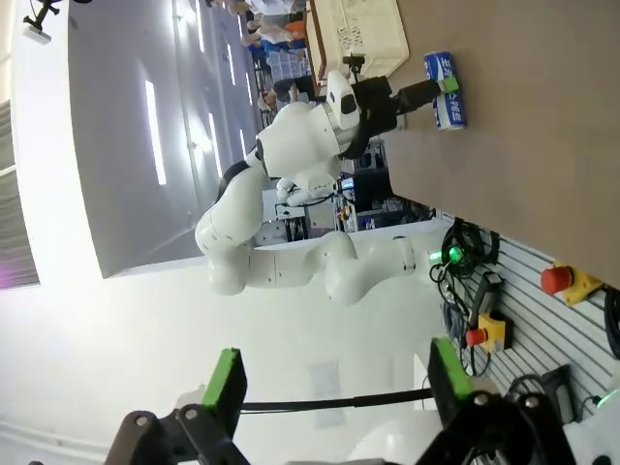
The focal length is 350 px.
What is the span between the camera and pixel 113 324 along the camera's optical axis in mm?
2275

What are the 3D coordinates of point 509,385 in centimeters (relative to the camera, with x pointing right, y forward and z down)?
(48.9, 69.5, 35.3)

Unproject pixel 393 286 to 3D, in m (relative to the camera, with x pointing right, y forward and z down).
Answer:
(0.540, 2.113, 0.292)

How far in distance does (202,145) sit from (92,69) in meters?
2.90

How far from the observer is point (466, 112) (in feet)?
1.72

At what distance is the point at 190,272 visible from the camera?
2.14 metres

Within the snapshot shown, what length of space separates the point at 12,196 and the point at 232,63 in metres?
5.68

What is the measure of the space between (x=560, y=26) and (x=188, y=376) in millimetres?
2654

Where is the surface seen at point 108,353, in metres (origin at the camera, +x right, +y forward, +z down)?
(-1.550, 2.334, 0.891)

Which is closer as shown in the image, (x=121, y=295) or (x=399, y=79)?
(x=399, y=79)

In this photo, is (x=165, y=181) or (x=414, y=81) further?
(x=165, y=181)

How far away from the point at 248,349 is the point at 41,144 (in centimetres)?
215.1

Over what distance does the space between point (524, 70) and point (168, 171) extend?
3.96 m

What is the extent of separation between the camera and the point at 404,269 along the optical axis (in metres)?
1.00

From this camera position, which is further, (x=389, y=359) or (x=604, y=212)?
(x=389, y=359)

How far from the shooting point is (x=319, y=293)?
2.13 metres

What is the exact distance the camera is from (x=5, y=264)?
234.9cm

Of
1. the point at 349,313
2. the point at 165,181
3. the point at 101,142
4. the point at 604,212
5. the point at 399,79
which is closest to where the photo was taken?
the point at 604,212

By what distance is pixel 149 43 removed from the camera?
3.25 metres

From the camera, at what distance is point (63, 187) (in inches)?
81.70

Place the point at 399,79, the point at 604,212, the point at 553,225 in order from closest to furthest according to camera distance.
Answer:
the point at 604,212 → the point at 553,225 → the point at 399,79

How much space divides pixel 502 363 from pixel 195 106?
5176 millimetres

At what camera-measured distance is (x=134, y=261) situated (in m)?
2.81
